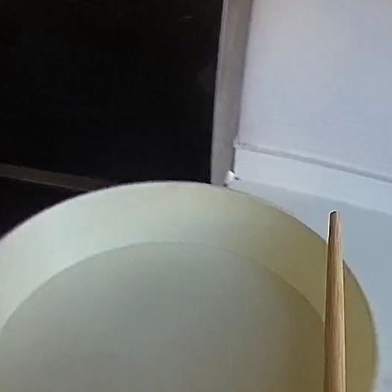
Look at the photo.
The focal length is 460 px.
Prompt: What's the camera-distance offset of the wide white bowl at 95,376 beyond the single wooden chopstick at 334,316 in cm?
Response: 15.1

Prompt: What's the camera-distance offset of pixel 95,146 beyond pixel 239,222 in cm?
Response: 13.8

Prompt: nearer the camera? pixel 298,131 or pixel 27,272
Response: pixel 27,272

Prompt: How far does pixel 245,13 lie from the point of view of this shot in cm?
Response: 43.6

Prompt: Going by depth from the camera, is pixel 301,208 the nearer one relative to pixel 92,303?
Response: no

